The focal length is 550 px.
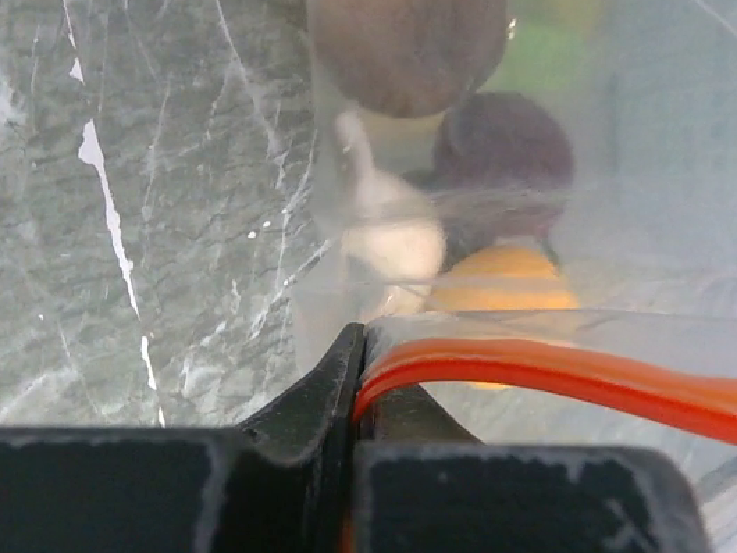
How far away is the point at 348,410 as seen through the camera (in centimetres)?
9.0

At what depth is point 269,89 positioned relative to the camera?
0.312m

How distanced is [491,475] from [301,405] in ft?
0.204

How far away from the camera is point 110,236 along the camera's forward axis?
28.4 cm

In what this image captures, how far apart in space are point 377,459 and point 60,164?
0.287 meters

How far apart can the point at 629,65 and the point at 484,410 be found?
10.94 inches

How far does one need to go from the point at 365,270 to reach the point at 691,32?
0.288 metres

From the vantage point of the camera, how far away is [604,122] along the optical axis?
1.295ft

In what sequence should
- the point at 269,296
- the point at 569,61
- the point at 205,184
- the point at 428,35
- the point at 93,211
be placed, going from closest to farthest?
the point at 93,211
the point at 205,184
the point at 269,296
the point at 428,35
the point at 569,61

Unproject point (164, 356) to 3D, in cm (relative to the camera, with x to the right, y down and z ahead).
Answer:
(-11.2, 4.4, 30.4)

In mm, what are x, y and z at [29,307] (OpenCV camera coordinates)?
(-166, 15, 271)

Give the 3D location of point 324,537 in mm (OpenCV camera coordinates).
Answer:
(-5, 29, 62)

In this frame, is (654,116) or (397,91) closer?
(397,91)

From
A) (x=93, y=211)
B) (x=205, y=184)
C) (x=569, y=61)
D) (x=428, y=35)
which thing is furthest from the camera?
(x=569, y=61)

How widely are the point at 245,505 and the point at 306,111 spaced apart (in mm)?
305

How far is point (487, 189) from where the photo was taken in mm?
389

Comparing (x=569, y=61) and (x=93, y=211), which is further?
(x=569, y=61)

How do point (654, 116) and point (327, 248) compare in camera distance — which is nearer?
point (327, 248)

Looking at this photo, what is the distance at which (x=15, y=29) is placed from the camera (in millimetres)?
254

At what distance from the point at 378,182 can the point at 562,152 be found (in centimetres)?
14.5

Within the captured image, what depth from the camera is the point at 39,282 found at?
0.892ft

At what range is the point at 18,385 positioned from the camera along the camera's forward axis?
27.3 centimetres

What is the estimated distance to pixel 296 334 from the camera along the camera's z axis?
33.9 cm
